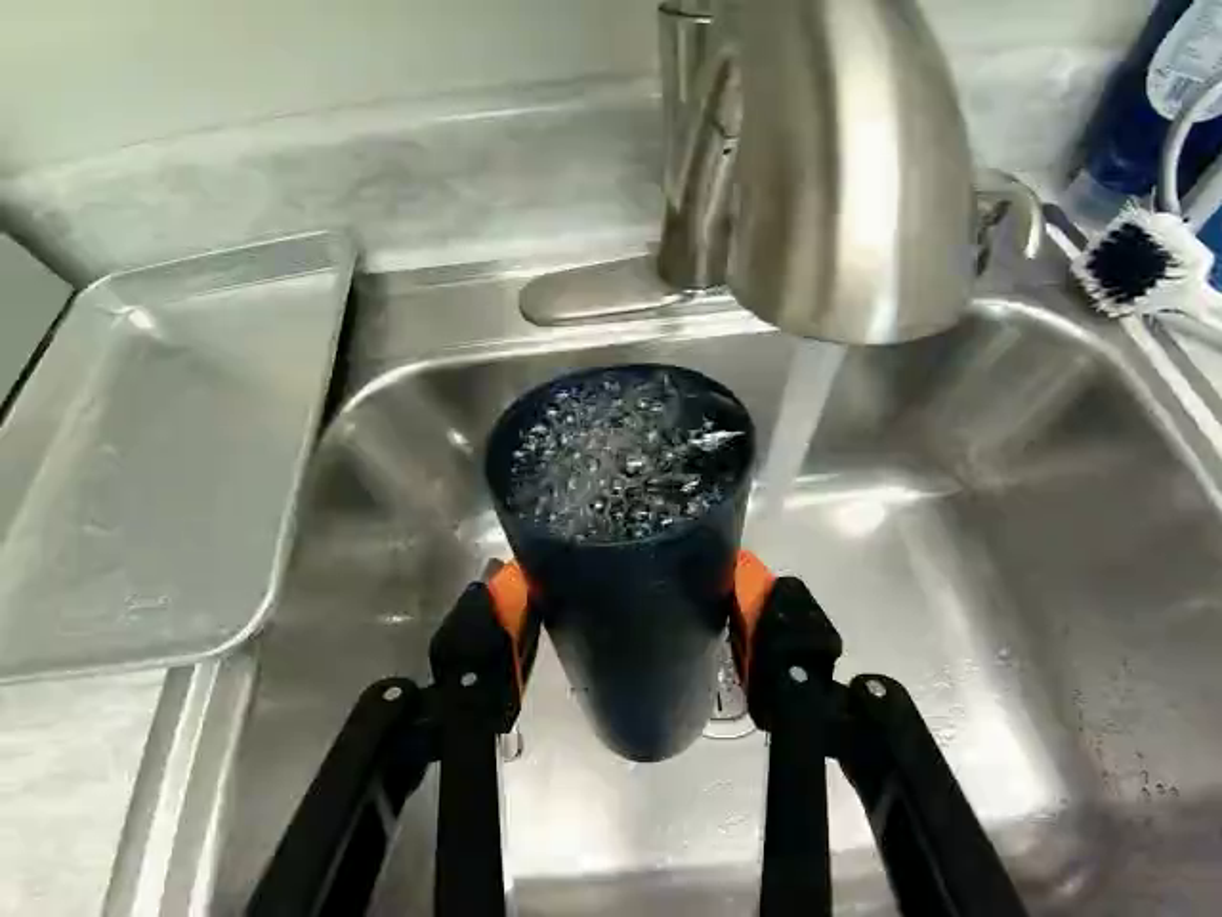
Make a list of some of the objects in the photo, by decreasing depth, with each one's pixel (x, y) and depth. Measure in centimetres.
1. stainless steel sink: [1011, 516], 38.4 cm
2. metal baking tray: [153, 457], 30.5 cm
3. metal faucet: [820, 172], 9.0 cm

